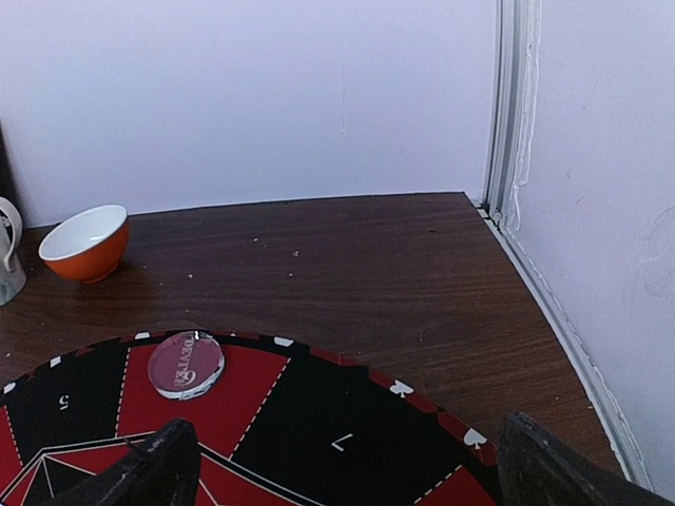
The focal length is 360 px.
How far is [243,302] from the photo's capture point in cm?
30.7

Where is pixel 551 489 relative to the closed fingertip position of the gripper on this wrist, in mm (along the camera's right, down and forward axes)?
(48, 2, -31)

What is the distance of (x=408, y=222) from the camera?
0.405 meters

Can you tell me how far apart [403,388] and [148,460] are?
0.182 metres

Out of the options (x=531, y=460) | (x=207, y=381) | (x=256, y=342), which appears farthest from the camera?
(x=256, y=342)

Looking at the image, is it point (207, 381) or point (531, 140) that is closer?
point (207, 381)

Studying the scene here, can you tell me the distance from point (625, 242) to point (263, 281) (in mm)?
324

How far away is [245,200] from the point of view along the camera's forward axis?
48.1cm

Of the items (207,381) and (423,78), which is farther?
(423,78)

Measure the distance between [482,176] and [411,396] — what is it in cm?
35.3

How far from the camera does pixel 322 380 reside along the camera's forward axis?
0.761ft

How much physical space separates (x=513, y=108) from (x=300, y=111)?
0.267 metres

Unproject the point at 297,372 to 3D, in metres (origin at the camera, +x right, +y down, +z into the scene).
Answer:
(-0.031, 0.085, 0.238)

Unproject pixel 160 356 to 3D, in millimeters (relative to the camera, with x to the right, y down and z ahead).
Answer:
(-138, 81, 240)

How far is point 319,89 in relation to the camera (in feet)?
1.333

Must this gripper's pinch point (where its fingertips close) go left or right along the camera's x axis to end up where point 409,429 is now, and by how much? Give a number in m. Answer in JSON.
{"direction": "right", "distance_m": 0.039}

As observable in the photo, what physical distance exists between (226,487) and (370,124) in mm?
408

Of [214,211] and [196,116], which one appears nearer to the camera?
[196,116]

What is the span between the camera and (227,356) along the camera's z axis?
9.89 inches

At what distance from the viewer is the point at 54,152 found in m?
0.429

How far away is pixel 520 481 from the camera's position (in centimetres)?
7.7

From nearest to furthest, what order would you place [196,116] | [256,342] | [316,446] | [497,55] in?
[316,446]
[256,342]
[497,55]
[196,116]

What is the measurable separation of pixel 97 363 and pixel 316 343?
18.9 centimetres

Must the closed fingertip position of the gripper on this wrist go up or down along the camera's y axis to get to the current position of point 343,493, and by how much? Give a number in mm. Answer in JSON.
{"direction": "down", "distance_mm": 78}

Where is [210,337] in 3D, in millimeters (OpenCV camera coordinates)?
(-101, 67, 256)

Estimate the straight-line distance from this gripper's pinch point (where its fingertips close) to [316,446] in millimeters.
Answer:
117

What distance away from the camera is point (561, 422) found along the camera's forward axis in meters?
0.185
